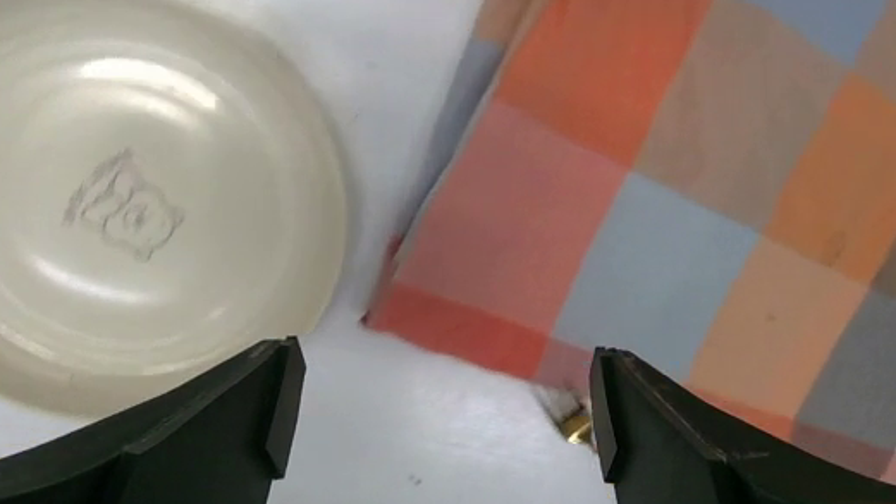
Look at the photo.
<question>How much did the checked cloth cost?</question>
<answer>I can't tell from a photo.</answer>
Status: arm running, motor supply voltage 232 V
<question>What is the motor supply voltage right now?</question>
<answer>The motor supply voltage is 232 V.</answer>
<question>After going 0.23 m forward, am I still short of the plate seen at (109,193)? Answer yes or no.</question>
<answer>No.</answer>
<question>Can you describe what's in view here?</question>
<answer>A cream plate with a faint drawing in its middle sits beside a colourful checked cloth on a white surface, with two dark gripper fingers at the bottom and a small shiny gold-coloured thing peeking out by the cloth.</answer>
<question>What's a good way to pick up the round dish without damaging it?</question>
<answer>Grip the rim gently and keep it level.</answer>
